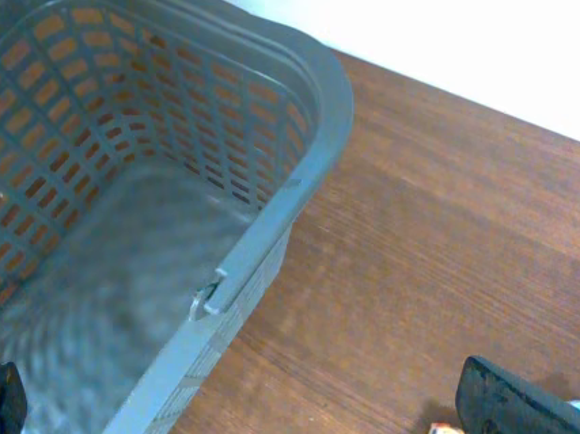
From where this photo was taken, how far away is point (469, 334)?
48.2 centimetres.

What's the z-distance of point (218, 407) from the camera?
45.3 centimetres.

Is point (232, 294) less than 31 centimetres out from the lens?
Yep.

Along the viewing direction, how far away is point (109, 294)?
46.9 centimetres.

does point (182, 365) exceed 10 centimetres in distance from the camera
Yep.

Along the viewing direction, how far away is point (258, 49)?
29.5 centimetres.

